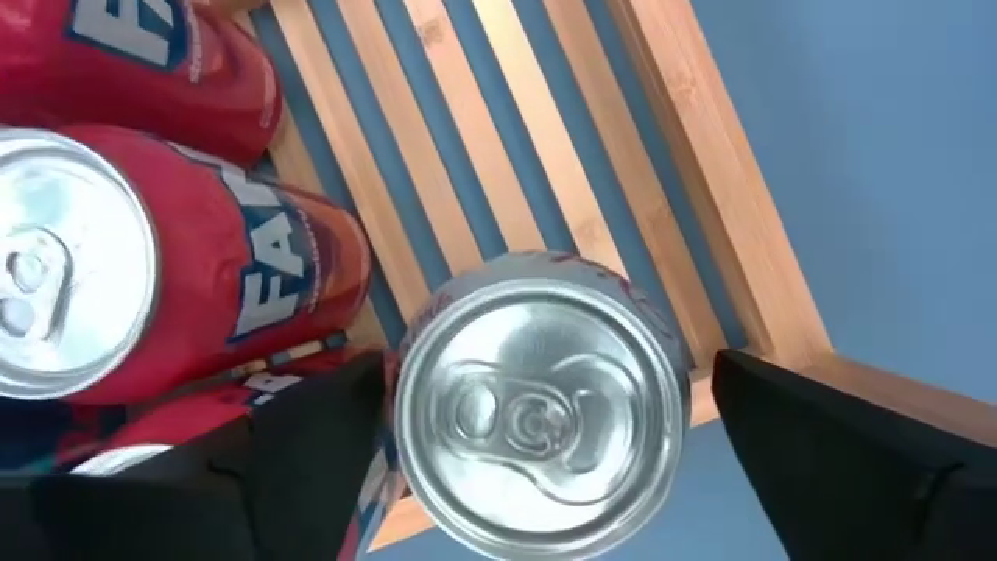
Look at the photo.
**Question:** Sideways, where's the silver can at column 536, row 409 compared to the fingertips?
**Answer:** Left: 0.4 cm.

